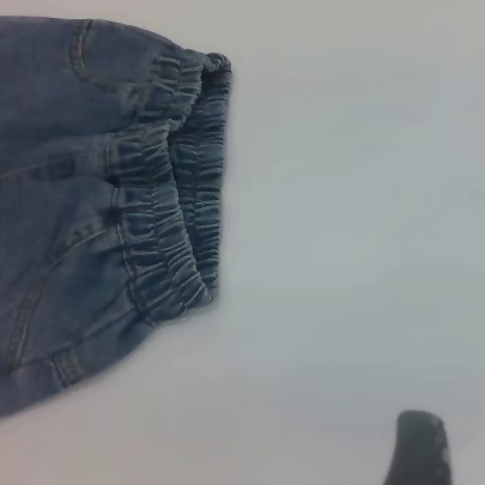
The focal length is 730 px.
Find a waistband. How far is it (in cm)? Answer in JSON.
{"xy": [167, 158], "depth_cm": 51.8}
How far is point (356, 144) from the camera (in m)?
0.538
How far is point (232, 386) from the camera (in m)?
0.437
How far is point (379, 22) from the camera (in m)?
0.609
